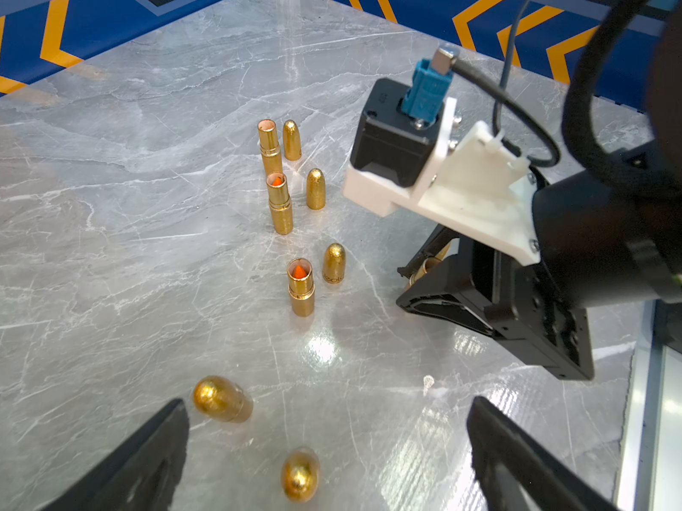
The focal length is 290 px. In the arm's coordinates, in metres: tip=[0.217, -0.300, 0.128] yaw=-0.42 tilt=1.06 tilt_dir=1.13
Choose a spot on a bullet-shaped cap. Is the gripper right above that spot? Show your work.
Bullet-shaped cap: pixel (333, 262)
Where the gripper would land: (322, 434)
Gap right in the image ≈ 0.006 m
Gap up in the image ≈ 0.106 m
Image right, in the arm's axes = (cos(yaw), sin(yaw)) = (cos(-0.42), sin(-0.42)) = (0.913, -0.408)
Image up, in the arm's axes = (-sin(yaw), cos(yaw)) = (0.408, 0.913)
Move = gap right × image right + gap up × image up = 0.006 × (0.913, -0.408) + 0.106 × (0.408, 0.913) = (0.049, 0.094) m
Goal = tip + move = (0.217, -0.300) + (0.049, 0.094) = (0.266, -0.206) m
Distance to move = √(0.049² + 0.094²) = 0.106 m
Lined up (within 0.02 m)? 0.106 ≥ 0.02, so no
